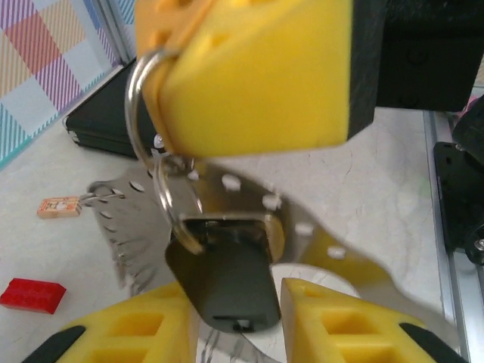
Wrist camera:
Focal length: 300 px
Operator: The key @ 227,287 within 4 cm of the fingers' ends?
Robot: Yes.
